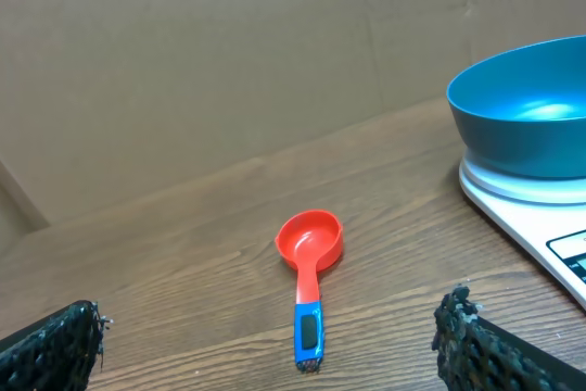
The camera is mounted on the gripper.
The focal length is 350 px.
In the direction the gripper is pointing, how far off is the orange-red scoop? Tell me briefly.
I'd say 23.3 centimeters.
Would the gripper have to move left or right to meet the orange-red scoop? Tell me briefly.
Right, as far as I can tell.
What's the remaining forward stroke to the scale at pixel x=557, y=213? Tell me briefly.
16.5 centimeters or so.
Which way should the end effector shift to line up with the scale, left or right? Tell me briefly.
Right, as far as I can tell.
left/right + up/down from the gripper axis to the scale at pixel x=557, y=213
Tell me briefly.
You'd move 21.9 centimeters right and 5.8 centimeters down.
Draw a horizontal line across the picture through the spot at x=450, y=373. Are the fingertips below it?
No.
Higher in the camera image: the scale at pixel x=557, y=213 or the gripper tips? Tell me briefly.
In the camera image, the scale at pixel x=557, y=213 appears higher than the gripper tips.
